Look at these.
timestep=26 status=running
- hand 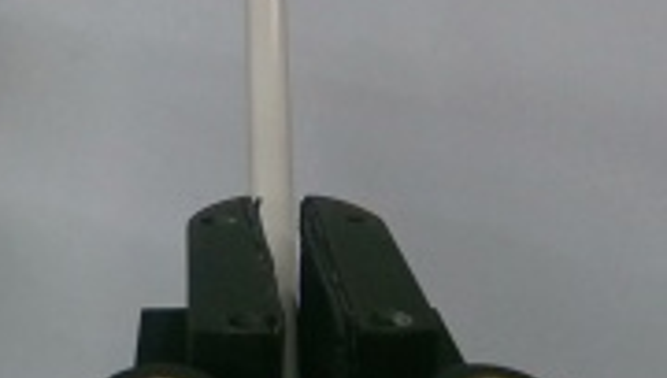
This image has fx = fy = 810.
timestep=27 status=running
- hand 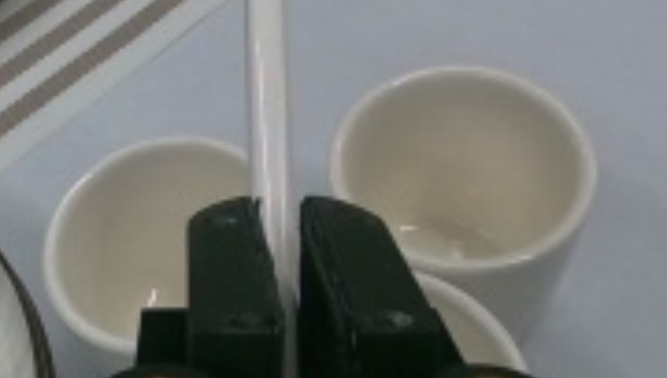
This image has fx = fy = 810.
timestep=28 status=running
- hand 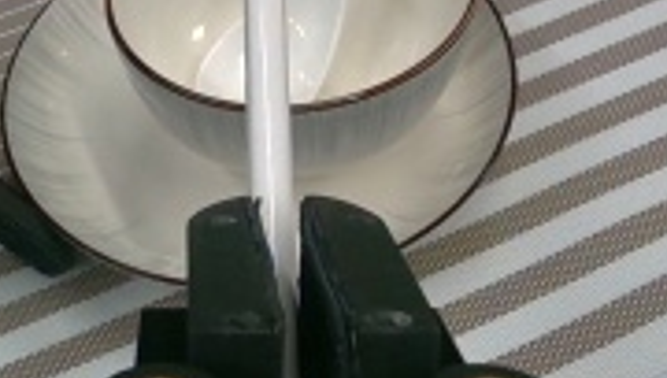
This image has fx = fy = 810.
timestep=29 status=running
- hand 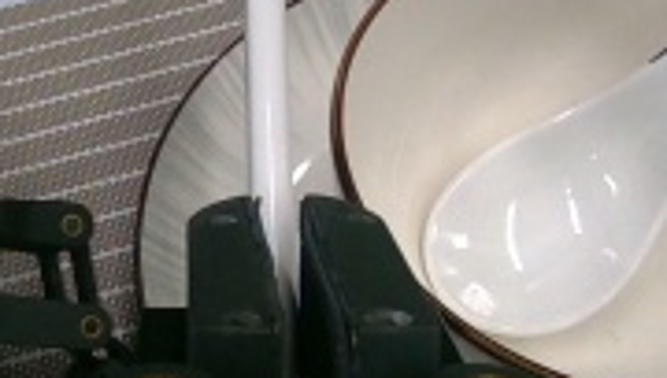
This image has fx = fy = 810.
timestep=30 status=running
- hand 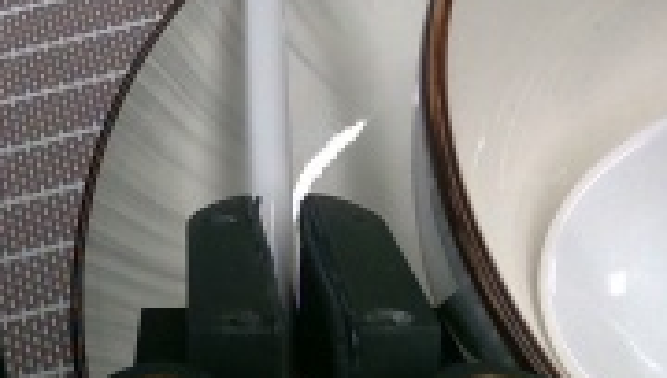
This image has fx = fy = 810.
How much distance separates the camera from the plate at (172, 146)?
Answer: approximately 138mm
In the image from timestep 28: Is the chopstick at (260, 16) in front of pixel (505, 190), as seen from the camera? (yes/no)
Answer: yes
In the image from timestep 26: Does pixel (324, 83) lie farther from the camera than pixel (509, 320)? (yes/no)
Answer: yes
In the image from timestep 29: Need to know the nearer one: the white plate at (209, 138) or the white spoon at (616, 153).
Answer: the white spoon
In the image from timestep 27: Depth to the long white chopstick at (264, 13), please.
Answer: approximately 124mm
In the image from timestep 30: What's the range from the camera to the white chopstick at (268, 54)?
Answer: approximately 123mm
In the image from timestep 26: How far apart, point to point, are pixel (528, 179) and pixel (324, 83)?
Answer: approximately 55mm
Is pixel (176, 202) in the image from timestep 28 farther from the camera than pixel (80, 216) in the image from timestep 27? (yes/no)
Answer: yes
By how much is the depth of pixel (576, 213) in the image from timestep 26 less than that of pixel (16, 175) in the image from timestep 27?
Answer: 108mm
